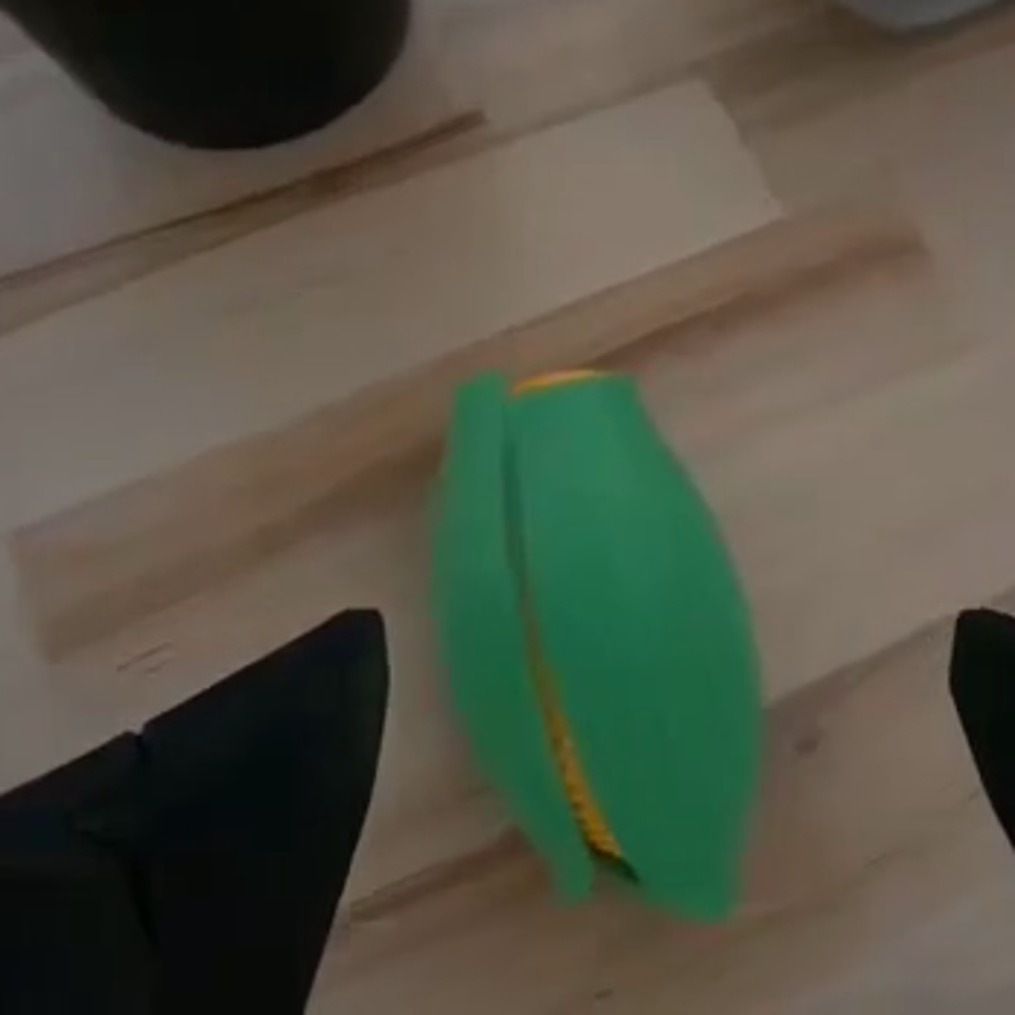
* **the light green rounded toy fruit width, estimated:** 49 mm.
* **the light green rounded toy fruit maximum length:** 80 mm.
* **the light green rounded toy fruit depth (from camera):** 142 mm.
